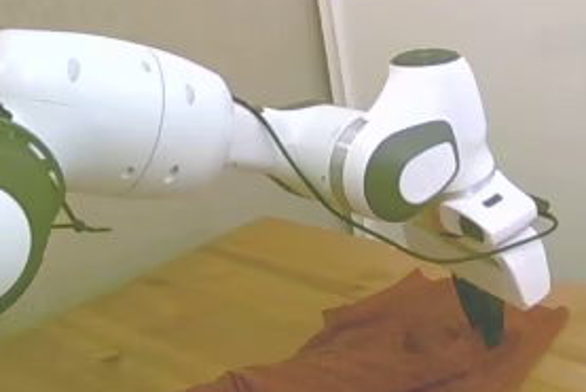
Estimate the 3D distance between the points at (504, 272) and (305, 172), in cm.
21.6
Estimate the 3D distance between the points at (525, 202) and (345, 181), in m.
0.184
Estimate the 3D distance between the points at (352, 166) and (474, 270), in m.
0.208
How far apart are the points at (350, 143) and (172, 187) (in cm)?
19.9
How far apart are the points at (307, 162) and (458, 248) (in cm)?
19.8
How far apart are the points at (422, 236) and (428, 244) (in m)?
0.012
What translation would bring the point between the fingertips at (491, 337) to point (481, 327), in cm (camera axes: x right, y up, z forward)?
-1.2, 1.2, 0.0
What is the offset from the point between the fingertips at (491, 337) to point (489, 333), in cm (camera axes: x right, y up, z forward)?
-0.5, 1.1, -2.5
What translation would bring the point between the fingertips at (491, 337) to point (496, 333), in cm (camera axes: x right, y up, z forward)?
0.1, 1.1, -2.6
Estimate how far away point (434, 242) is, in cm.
90.1
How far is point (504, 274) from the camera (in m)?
0.808
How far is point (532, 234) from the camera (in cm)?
79.8
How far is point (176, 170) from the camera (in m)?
0.565
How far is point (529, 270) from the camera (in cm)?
79.2
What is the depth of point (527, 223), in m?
0.792
